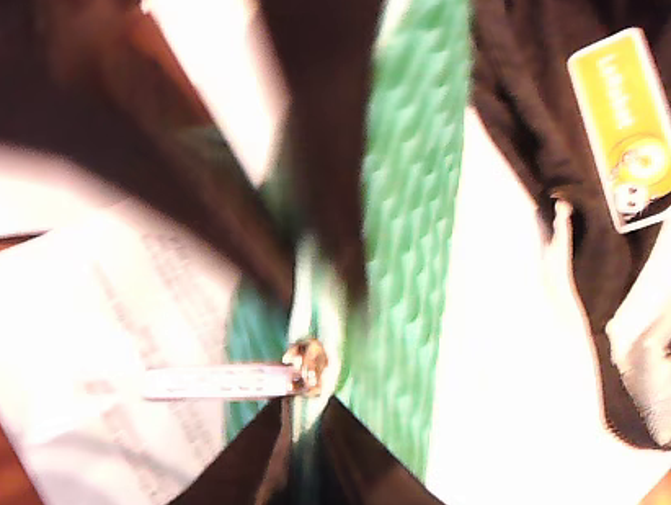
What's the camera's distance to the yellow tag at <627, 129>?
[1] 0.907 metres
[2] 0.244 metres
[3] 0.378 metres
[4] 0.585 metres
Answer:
[3] 0.378 metres
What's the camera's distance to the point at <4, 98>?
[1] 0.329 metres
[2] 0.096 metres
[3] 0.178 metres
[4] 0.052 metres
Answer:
[2] 0.096 metres
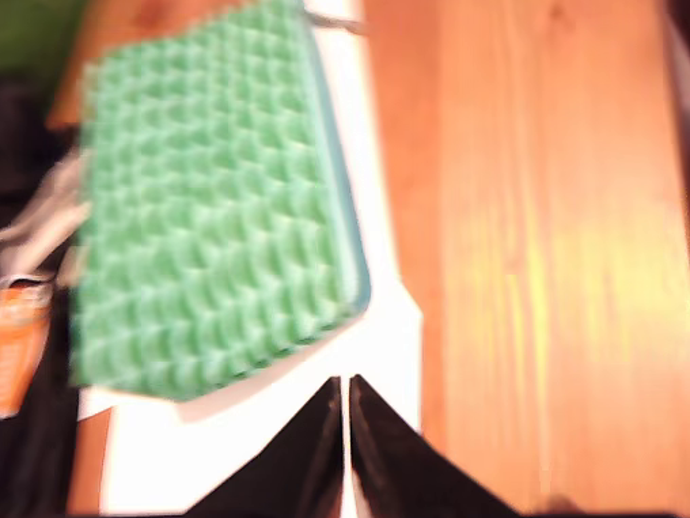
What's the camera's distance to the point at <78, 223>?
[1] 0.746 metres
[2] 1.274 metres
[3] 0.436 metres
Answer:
[3] 0.436 metres
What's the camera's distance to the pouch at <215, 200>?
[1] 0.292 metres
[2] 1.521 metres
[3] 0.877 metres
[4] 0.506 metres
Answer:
[1] 0.292 metres
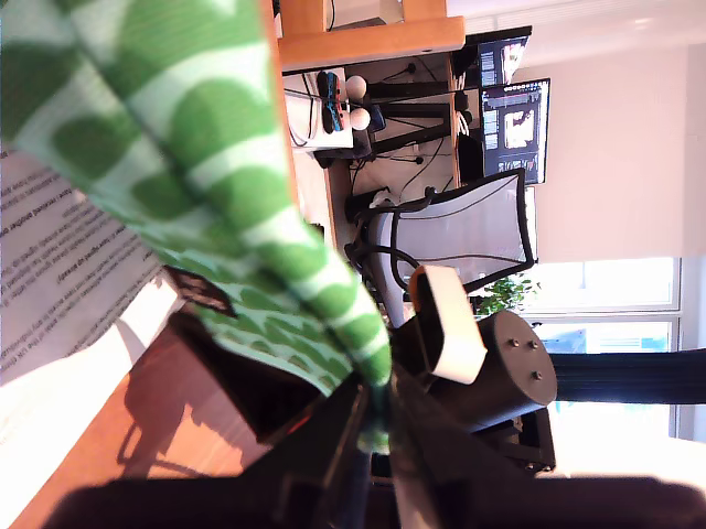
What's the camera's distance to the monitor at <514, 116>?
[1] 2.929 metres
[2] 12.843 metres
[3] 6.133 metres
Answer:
[1] 2.929 metres
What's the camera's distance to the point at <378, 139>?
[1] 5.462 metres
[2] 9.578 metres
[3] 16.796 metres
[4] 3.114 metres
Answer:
[4] 3.114 metres
